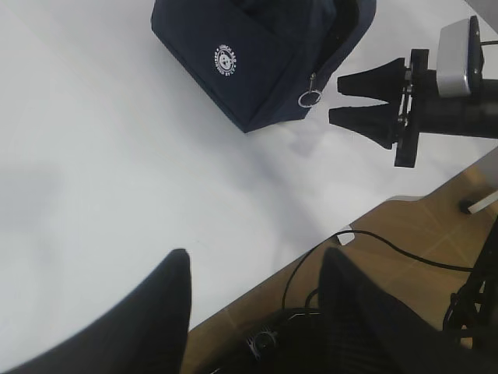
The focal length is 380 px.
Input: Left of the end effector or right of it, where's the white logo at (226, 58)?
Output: left
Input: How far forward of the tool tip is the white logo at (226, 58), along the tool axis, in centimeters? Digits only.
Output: 35.2
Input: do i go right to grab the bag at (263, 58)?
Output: yes
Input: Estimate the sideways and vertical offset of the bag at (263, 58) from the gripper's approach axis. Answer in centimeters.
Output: 1.0 right, 4.2 up
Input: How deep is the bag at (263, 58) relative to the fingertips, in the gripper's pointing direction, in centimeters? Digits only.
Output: 32.1
